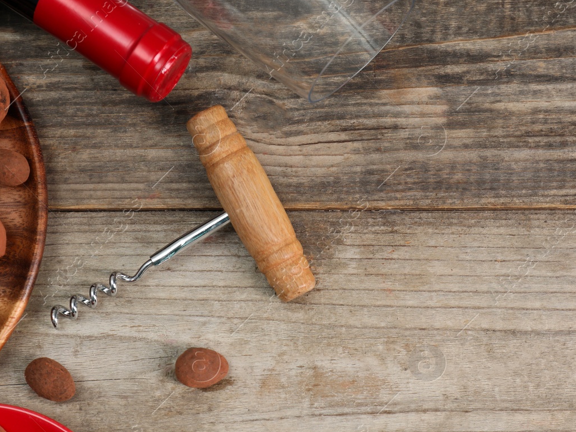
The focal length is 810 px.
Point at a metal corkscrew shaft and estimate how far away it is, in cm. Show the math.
Position in the image: (148, 264)
Opposite edges: (51, 319), (228, 217)
Size in pixels = √((228 − 51)² + (319 − 217)²) = 204 px
True size ≈ 9.3 cm
Depth = focal length × true size / size in pixels = 810 × 9.3 / 204 = 36.9 cm
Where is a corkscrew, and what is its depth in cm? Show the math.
Position in the image: (239, 209)
Opposite edges: (55, 327), (271, 186)
Size in pixels = √((271 − 55)² + (327 − 186)²) = 258 px
True size ≈ 11.4 cm
Depth = focal length × true size / size in pixels = 810 × 11.4 / 258 = 35.8 cm
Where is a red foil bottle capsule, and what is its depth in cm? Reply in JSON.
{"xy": [112, 34], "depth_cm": 33.7}
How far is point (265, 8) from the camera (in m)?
0.327
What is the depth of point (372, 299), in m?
0.388
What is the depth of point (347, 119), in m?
0.393
